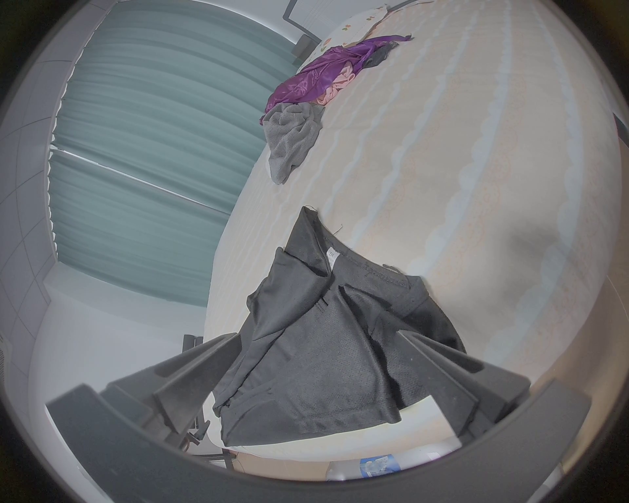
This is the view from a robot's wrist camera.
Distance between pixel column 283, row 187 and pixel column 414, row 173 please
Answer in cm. 32.3 cm
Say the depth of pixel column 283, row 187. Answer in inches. 15.7 in
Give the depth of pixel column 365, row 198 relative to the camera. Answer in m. 0.181 m
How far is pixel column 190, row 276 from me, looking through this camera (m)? 1.950 m
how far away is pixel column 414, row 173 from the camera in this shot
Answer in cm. 13.6 cm
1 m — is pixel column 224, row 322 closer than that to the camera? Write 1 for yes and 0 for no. 1
